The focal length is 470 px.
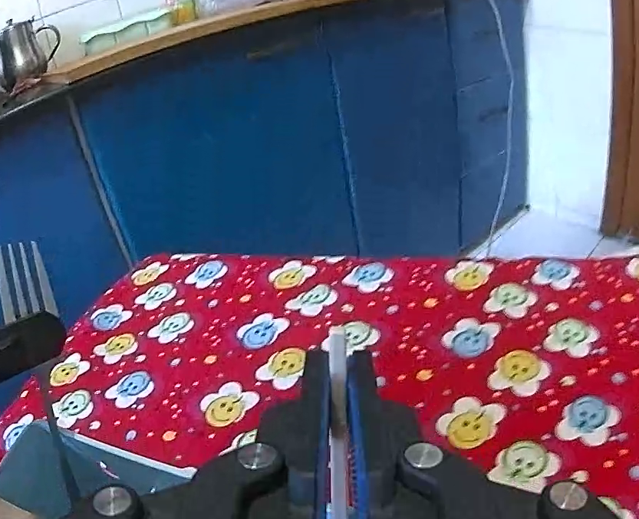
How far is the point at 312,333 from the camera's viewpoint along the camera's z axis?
1.177 feet

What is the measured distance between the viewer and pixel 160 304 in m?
0.427

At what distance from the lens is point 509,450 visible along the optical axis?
9.27 inches

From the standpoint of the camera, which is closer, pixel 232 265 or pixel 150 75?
pixel 232 265

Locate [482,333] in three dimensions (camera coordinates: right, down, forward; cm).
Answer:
(11.6, 5.4, 31.9)

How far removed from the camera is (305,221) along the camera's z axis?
924mm

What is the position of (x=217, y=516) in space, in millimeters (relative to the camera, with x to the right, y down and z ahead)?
(-16, 40, 64)

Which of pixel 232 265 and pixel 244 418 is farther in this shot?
pixel 232 265

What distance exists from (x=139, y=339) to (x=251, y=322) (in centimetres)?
10.3

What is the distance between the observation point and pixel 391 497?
0.073 meters

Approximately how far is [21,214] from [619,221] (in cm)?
153.4

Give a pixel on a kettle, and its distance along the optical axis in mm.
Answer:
(22,50), 787 mm

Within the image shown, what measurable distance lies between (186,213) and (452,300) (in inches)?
20.56

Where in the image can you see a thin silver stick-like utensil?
[337, 481]

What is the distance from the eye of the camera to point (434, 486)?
0.071 metres

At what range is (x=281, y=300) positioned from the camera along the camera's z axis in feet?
1.305

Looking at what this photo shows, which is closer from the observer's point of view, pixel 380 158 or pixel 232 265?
pixel 232 265

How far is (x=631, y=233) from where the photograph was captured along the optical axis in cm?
124.4

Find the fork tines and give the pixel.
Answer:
(24, 280)

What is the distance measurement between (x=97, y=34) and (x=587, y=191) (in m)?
1.461
